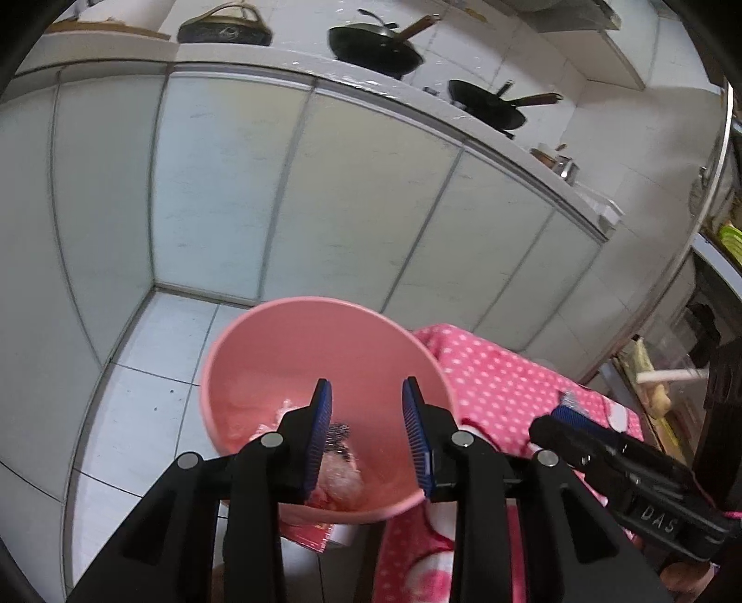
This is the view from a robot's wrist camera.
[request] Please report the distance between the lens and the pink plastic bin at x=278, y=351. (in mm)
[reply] 310 mm.
